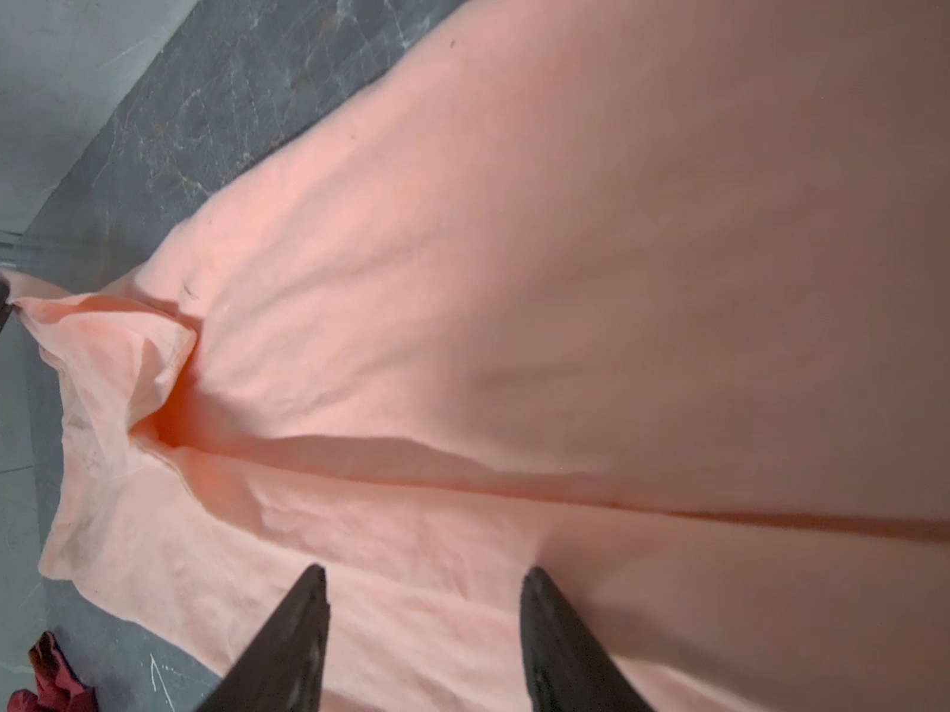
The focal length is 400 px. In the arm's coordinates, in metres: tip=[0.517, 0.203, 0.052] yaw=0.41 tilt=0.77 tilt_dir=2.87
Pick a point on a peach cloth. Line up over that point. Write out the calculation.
Peach cloth: pixel (598, 317)
Going straight down, the gripper lands at: (478, 539)
Error right in the image ≈ 0.032 m
Error up in the image ≈ 0.059 m
Image right, in the arm's axes = (cos(yaw), sin(yaw)) = (cos(0.41), sin(0.41)) = (0.917, 0.399)
Image up, in the arm's axes = (-sin(yaw), cos(yaw)) = (-0.399, 0.917)
Move = error right * image right + error up * image up = 0.032 * (0.917, 0.399) + 0.059 * (-0.399, 0.917) = (0.006, 0.067) m
Target = tip + move = (0.517, 0.203) + (0.006, 0.067) = (0.523, 0.270) m
Distance to move = sqrt(0.006^2 + 0.067^2) = 0.067 m
Lined up to begin with (within 0.02 m)? 0.067 >= 0.02, so no
